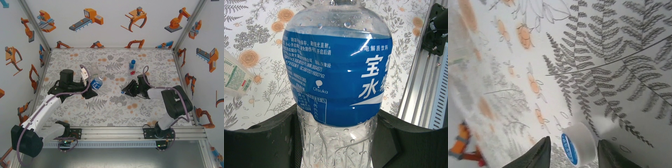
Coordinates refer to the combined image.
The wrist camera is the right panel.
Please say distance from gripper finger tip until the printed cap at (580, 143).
0.004 m

